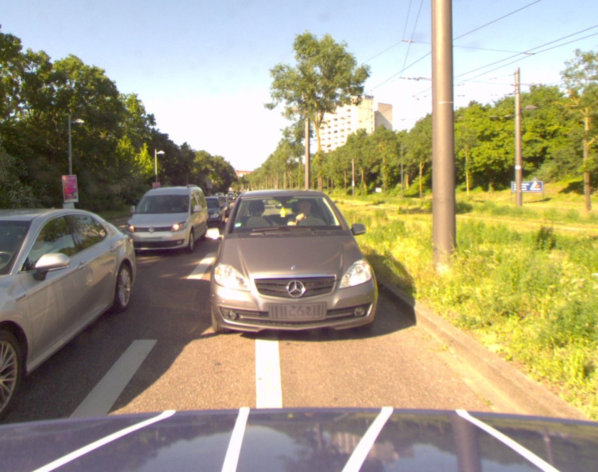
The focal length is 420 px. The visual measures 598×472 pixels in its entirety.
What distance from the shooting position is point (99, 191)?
1274 inches

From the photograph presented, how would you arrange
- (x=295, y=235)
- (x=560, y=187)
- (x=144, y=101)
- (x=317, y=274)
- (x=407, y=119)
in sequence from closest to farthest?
(x=317, y=274) < (x=295, y=235) < (x=407, y=119) < (x=560, y=187) < (x=144, y=101)

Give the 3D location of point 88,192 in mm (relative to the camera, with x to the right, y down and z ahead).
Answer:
(-17146, -3409, 31875)

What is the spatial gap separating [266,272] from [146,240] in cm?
660

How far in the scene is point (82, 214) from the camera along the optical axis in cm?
2899

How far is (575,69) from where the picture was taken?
67.5 ft

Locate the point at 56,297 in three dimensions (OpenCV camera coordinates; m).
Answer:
(-2.22, 0.56, 3.64)

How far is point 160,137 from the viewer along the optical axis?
55404 millimetres

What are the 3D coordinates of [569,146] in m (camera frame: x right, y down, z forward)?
(23.20, -8.03, 39.94)

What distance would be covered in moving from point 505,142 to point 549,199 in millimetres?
9430

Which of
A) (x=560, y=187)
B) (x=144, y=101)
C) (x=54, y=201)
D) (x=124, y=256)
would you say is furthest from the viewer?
(x=144, y=101)

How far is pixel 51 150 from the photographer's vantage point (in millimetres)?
27833

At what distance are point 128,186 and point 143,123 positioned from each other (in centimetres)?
1182

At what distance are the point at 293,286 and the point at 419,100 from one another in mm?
23244

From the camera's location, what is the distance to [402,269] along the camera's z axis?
7.06 m

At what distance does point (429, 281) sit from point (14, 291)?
5.06 metres

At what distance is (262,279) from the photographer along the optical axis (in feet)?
14.1

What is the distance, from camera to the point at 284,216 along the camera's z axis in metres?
5.59

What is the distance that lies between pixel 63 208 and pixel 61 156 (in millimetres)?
4030

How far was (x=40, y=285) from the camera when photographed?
3.47 meters

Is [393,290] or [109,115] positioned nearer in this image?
[393,290]

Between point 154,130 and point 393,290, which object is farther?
point 154,130

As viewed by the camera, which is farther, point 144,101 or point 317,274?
point 144,101
